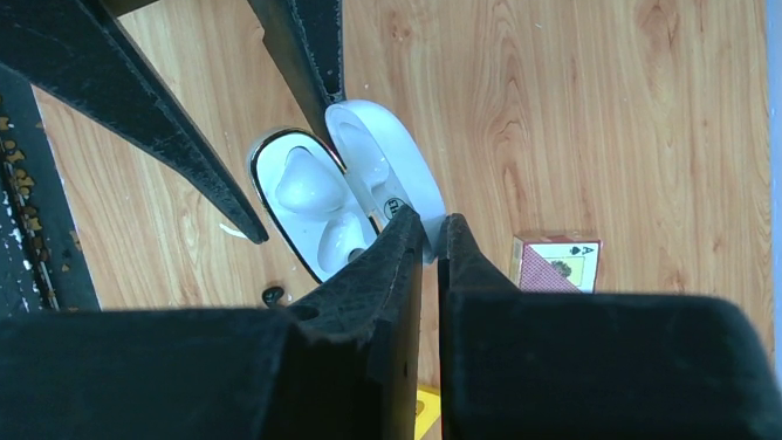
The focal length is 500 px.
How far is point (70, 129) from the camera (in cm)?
36.6
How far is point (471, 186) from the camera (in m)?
0.48
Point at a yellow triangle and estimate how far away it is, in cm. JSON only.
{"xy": [427, 394], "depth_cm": 5.5}
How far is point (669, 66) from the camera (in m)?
0.54
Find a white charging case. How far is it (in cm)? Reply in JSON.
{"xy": [331, 198], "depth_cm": 13.9}
